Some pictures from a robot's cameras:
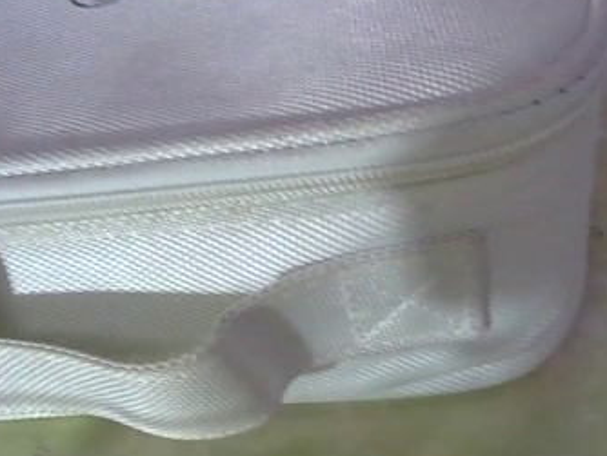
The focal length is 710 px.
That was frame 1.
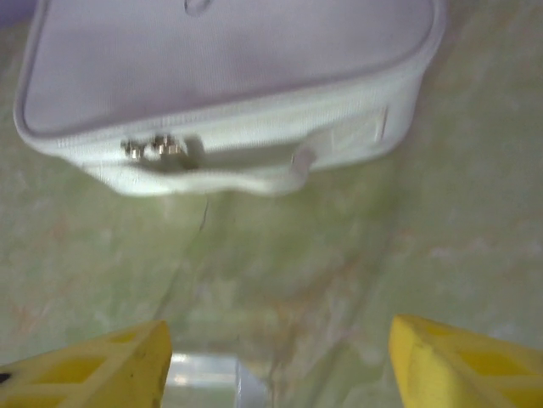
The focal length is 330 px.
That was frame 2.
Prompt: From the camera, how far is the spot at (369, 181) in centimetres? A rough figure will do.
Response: 23

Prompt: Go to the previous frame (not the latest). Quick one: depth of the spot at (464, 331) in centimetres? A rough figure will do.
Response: 17

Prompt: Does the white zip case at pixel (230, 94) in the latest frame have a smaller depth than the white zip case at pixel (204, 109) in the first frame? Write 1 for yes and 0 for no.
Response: 0

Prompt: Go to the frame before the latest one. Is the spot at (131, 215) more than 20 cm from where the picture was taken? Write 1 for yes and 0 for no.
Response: 0

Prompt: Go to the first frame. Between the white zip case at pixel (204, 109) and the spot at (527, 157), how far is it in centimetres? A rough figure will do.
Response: 6

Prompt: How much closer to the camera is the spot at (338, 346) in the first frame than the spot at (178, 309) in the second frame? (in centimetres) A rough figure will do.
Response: 6

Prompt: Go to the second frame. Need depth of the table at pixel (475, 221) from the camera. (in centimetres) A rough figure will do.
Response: 21

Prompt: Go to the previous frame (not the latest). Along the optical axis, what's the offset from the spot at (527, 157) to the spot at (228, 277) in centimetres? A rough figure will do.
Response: 2

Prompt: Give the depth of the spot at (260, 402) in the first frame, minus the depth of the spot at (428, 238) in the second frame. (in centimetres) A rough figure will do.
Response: -5

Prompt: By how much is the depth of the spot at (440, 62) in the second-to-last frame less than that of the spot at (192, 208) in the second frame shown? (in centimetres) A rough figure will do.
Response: 12

